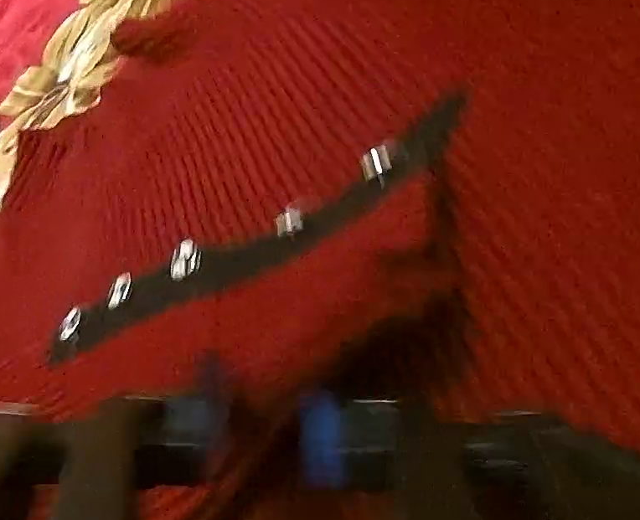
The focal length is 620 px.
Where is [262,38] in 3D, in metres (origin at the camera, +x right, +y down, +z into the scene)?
(-0.022, -0.089, 0.242)

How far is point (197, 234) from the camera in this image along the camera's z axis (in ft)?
0.712

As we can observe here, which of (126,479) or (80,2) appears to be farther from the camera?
(80,2)

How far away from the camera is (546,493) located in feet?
0.230

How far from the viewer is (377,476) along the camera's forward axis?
90 millimetres

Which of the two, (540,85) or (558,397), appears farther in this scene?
(540,85)

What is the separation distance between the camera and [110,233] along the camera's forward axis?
0.837 ft

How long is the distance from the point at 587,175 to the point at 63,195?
0.815 ft

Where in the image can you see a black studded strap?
[255,255]

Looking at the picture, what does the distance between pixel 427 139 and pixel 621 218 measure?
62 millimetres

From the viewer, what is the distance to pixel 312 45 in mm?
222

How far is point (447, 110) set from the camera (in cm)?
17.5

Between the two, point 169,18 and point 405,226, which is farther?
point 169,18

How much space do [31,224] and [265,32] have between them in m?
0.164

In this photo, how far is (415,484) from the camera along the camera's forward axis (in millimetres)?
73

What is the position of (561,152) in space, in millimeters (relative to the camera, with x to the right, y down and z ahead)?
(62, -26, 150)

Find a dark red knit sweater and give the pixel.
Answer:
(609, 79)

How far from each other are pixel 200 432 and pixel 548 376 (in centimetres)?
7.9

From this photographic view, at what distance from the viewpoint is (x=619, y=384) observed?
122 mm
